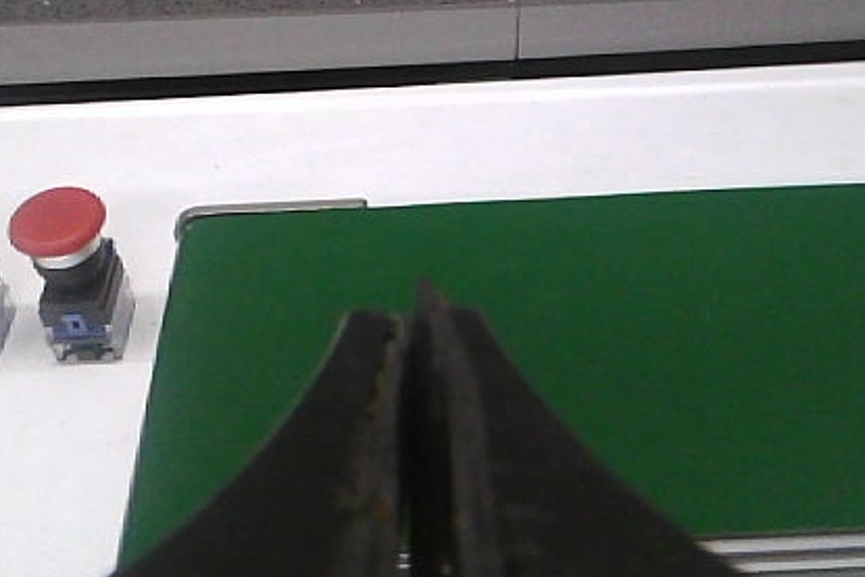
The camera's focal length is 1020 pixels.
Q1. At a 7 cm opening, is the red button too wide for the gripper fingers?
A: No
B: Yes
A1. A

Q2. left or right: which way must the red button shift to be centred horizontally in the frame?
A: right
B: left
A2. A

